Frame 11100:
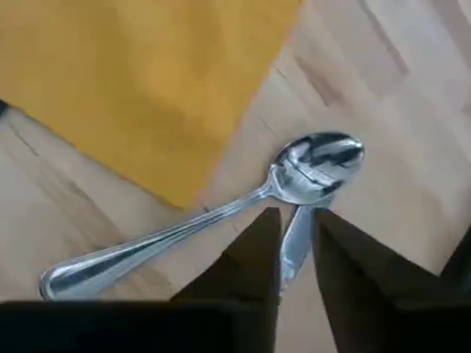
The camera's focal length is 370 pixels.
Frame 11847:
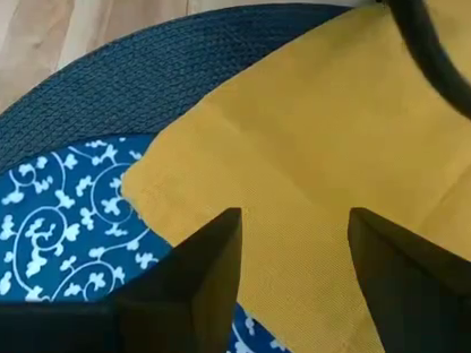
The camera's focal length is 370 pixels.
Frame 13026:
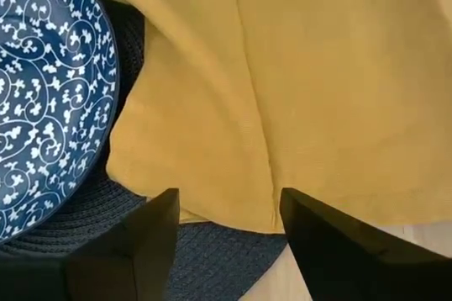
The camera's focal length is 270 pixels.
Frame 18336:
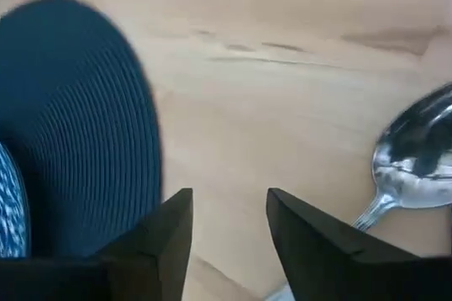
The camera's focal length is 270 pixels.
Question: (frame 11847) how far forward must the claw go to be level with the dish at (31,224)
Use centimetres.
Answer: about 4.6 centimeters

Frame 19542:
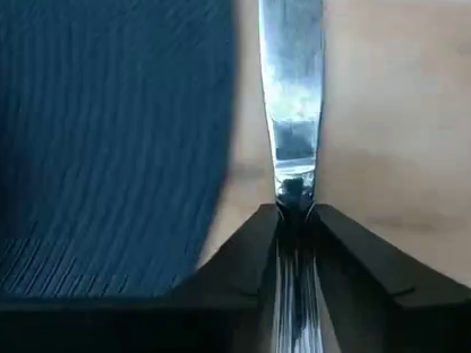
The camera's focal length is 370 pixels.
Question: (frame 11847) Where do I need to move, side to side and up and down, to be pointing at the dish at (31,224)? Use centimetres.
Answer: left: 11.4 centimeters / down: 3.1 centimeters

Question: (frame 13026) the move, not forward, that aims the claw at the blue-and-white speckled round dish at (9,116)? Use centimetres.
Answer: left: 15.1 centimeters / up: 1.0 centimeters

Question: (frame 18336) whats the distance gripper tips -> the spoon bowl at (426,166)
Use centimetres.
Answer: about 8.8 centimeters

